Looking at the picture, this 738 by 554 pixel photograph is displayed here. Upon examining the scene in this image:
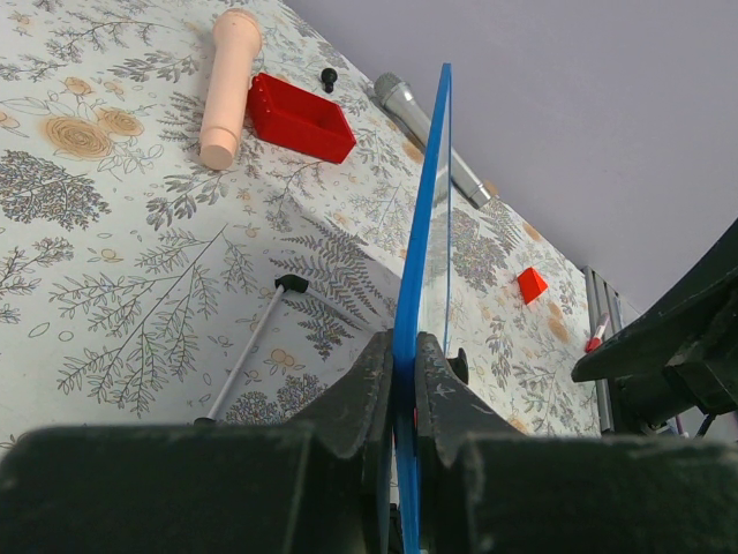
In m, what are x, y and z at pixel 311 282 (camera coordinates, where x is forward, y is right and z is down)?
(0.396, -0.044, 0.004)

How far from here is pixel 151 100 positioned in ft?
1.382

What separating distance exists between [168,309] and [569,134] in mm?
658

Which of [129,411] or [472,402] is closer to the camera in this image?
[472,402]

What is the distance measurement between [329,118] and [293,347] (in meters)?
0.298

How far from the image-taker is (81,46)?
411 mm

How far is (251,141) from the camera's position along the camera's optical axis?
46.8 cm

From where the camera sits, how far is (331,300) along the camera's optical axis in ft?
1.296

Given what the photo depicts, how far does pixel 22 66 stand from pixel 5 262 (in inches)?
6.87

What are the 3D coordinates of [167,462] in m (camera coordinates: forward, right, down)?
(0.034, -0.013, 0.012)

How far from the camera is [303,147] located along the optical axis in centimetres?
50.1

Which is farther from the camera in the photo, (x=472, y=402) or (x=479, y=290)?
(x=479, y=290)

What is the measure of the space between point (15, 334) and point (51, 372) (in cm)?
2.5

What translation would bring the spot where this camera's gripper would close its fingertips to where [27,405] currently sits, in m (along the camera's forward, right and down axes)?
(0.083, -0.162, 0.037)

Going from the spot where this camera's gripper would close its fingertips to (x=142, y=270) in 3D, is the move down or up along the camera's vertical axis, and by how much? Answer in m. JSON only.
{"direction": "up", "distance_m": 0.024}

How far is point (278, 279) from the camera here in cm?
37.0

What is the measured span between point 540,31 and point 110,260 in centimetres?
64.8

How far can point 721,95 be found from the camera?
2.150 feet

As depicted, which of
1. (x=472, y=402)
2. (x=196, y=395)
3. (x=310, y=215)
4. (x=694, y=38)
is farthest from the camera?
(x=694, y=38)

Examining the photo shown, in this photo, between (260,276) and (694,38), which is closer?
(260,276)

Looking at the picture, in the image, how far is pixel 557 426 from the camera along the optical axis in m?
0.470

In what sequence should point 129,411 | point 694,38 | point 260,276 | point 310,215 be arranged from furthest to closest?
point 694,38 > point 310,215 > point 260,276 > point 129,411

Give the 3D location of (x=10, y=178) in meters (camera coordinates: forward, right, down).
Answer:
(0.300, -0.205, -0.057)

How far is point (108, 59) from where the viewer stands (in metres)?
0.422

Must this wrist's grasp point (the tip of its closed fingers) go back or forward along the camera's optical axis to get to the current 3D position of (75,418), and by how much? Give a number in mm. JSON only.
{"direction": "forward", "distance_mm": 90}

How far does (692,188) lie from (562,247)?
0.217 meters

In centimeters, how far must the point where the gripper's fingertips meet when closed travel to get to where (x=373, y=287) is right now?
28.8
